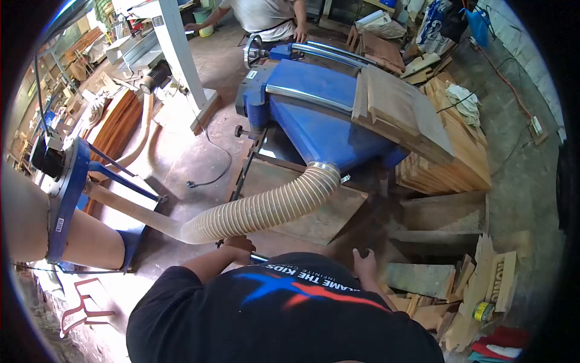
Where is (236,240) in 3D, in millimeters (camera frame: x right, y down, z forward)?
(-175, 189, 630)

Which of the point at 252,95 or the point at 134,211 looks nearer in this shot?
the point at 252,95

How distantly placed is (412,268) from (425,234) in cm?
30.3

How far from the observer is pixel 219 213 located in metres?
0.54

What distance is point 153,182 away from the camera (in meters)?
1.48

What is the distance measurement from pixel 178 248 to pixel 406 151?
163.4 centimetres

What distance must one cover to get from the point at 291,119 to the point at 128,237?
1680 millimetres

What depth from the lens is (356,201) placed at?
3.411 feet

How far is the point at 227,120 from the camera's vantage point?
1.78 metres

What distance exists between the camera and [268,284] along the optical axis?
0.25m

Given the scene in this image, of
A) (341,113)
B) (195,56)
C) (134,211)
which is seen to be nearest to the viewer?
(341,113)

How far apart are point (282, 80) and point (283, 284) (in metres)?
0.68

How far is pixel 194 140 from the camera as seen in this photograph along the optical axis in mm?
1650

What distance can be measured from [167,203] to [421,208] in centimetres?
217.4

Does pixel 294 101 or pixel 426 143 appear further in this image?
pixel 294 101

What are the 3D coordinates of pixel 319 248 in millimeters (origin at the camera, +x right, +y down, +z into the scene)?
(302, 554, 1614)

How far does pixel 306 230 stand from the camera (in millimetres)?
1331

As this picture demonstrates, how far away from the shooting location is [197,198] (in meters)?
1.49

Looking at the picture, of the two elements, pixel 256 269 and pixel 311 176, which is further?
pixel 311 176

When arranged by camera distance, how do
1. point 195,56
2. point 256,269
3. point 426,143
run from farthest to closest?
1. point 195,56
2. point 426,143
3. point 256,269

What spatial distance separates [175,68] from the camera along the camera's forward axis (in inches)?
42.03

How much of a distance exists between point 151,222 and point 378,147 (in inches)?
49.25

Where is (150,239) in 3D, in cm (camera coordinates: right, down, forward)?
(-114.8, 43.9, 123.5)
